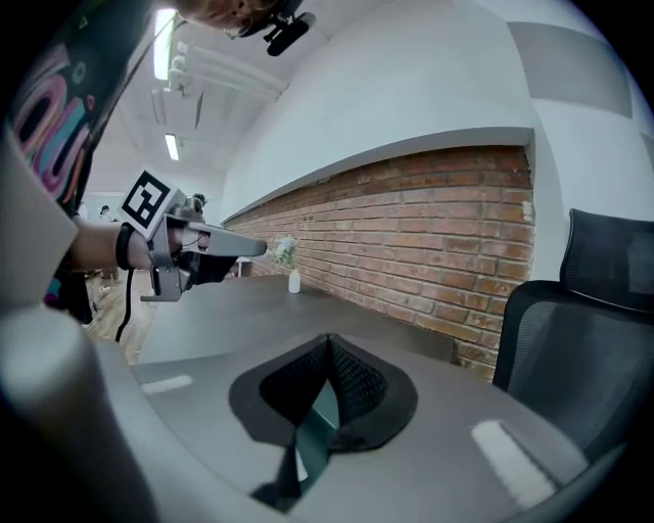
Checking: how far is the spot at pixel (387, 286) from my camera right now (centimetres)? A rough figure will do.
Roughly 60 centimetres.
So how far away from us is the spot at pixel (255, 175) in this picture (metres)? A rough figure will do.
It's 1.44 metres away.
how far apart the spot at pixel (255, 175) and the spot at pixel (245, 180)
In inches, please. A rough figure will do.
19 inches or so.
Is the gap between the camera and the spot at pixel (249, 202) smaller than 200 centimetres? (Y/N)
Y
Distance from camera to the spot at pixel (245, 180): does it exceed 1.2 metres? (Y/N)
Y
